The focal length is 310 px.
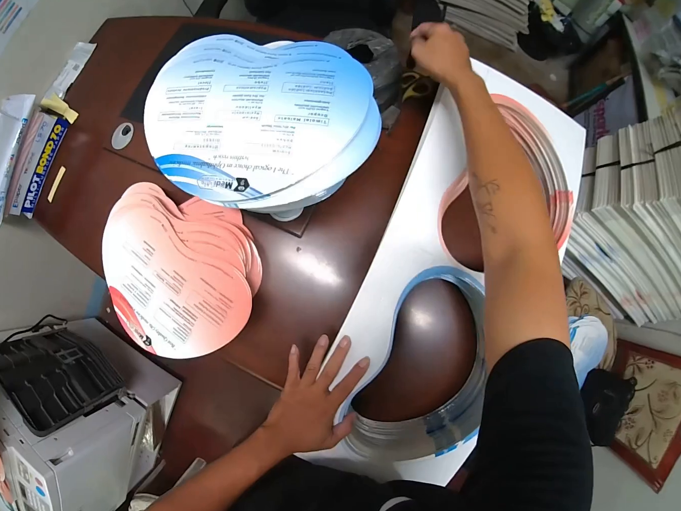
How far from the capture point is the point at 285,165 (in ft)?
1.056

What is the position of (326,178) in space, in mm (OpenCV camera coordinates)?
(-14, -86, 336)

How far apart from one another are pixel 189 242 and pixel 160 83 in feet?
0.824

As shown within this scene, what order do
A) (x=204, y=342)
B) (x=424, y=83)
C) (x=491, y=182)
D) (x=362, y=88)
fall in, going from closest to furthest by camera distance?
(x=491, y=182)
(x=362, y=88)
(x=204, y=342)
(x=424, y=83)

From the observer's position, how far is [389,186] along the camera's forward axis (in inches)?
22.69

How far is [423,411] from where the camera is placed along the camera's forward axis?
0.494m

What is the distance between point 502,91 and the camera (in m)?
0.401

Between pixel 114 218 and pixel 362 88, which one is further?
pixel 114 218

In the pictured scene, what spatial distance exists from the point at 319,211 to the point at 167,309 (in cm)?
30.6

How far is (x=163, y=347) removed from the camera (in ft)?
1.391

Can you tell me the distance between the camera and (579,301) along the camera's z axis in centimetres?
81.7

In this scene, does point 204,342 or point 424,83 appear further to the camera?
point 424,83

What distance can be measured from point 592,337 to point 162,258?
126.5 cm

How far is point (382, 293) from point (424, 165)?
18.9cm

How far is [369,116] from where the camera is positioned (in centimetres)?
33.6

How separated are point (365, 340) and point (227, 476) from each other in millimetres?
256

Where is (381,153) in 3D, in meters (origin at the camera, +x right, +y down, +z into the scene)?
(0.079, -0.192, 0.558)

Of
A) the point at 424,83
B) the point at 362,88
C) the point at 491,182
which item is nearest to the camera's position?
the point at 491,182

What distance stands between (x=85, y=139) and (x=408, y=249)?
801 millimetres

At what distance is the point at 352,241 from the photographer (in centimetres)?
55.3

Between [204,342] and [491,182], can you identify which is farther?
[204,342]

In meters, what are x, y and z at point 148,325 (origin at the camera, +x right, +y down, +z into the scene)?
(-0.313, 0.113, 0.428)

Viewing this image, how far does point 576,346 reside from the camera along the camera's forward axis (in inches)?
30.62
